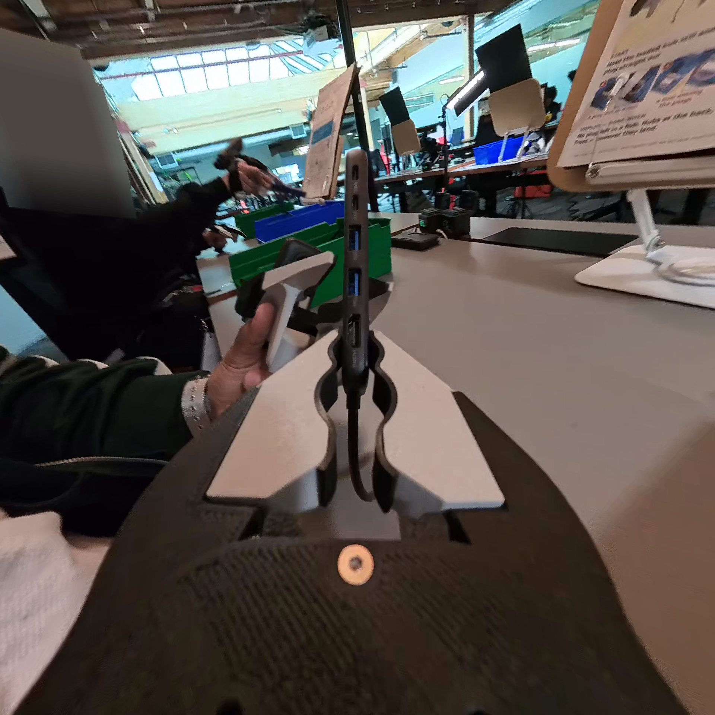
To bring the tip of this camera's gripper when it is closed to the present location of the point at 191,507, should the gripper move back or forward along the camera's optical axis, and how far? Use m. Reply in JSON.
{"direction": "back", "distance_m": 0.091}

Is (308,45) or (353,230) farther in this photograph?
(308,45)

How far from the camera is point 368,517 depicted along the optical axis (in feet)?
0.70

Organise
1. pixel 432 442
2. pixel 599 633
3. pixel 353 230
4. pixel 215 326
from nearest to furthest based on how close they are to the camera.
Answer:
1. pixel 599 633
2. pixel 432 442
3. pixel 353 230
4. pixel 215 326

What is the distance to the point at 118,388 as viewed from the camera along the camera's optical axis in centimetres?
28.9

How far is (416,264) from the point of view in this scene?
0.64m

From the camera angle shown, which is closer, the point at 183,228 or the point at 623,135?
the point at 623,135

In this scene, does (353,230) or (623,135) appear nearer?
(353,230)

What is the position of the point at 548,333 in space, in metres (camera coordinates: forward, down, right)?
(0.342, -0.027, 0.218)

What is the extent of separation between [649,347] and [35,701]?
0.41 meters

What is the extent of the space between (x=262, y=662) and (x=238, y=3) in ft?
22.73

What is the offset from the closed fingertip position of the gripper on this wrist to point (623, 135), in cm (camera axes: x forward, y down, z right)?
(16.2, -21.9, 28.0)

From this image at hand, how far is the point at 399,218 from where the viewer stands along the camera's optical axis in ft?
3.46

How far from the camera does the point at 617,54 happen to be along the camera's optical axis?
0.32 meters

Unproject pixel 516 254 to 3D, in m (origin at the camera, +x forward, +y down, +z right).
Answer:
(0.560, -0.192, 0.297)

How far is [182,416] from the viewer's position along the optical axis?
273 mm

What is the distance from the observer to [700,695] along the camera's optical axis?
0.402ft

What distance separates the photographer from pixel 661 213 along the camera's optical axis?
2046 millimetres

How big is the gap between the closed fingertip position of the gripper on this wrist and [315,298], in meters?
0.41

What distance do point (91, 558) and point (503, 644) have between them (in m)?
0.27

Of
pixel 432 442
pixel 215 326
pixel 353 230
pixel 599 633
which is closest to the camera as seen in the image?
pixel 599 633

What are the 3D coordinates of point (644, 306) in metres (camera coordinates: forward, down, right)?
(0.346, -0.059, 0.331)

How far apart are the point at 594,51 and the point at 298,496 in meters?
0.55

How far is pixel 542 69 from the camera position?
4.95 metres

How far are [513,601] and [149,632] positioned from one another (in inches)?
2.11

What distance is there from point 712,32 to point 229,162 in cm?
82.1

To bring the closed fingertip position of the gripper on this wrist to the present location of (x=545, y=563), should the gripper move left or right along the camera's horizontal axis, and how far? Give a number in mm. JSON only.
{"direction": "right", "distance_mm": 34}
